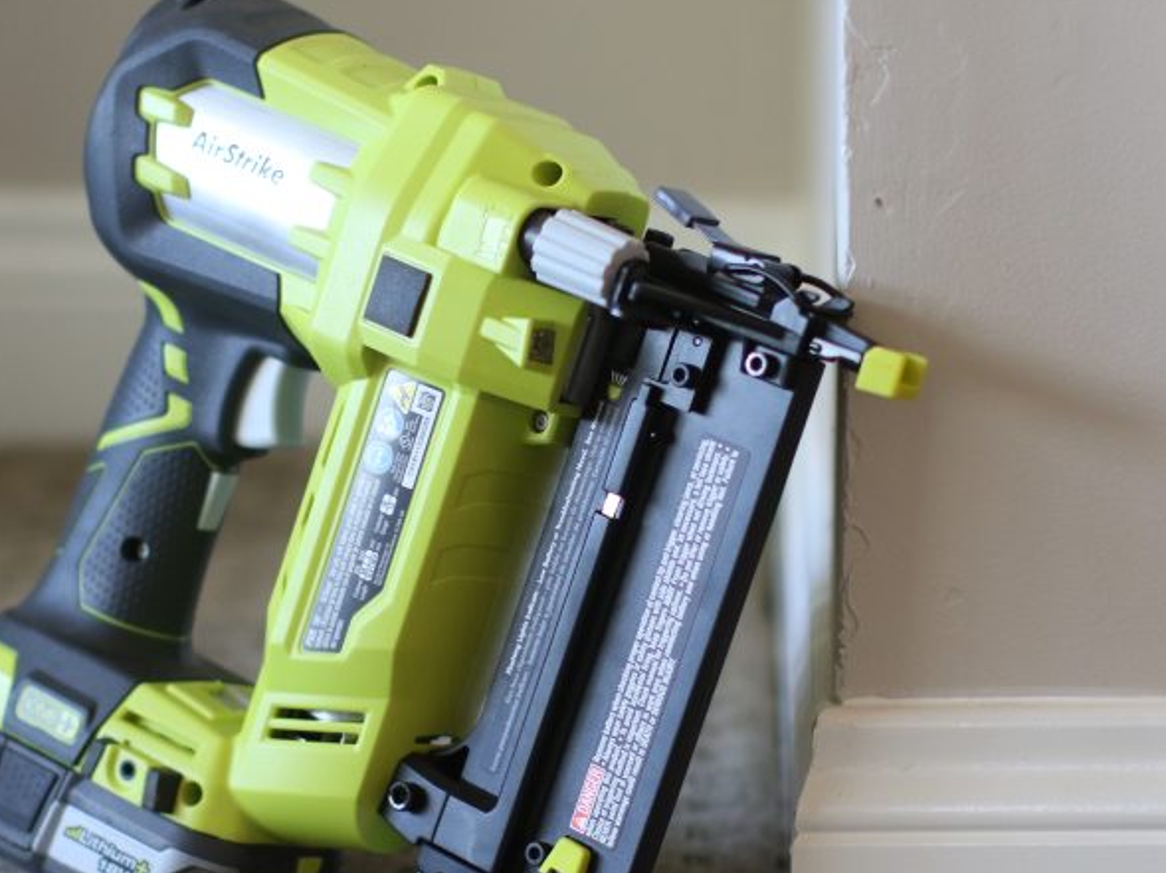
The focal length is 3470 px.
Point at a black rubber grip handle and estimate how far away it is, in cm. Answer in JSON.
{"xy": [151, 491], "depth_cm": 115.6}
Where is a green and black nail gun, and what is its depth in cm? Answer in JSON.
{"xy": [416, 523], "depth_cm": 106.0}
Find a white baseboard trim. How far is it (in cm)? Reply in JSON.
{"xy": [1050, 868], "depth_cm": 106.3}
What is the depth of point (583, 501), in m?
1.051
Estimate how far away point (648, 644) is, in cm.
104.0
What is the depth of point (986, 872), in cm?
106.4
